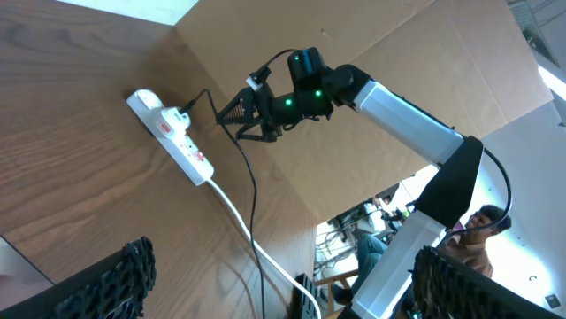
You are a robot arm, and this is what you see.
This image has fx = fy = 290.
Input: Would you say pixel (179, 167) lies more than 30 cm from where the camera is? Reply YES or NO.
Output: YES
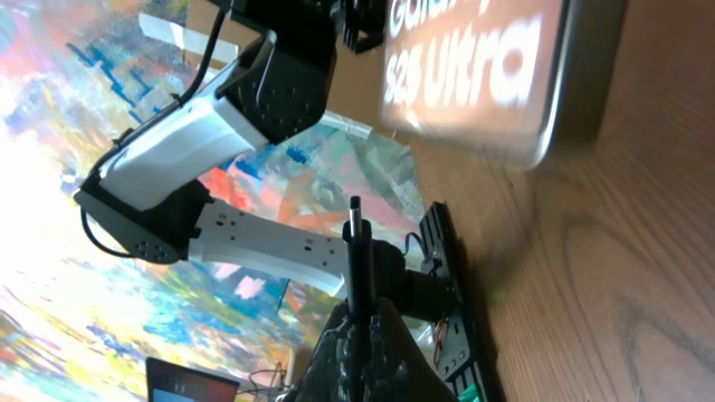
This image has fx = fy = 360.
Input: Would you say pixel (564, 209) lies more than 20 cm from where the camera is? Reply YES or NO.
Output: YES
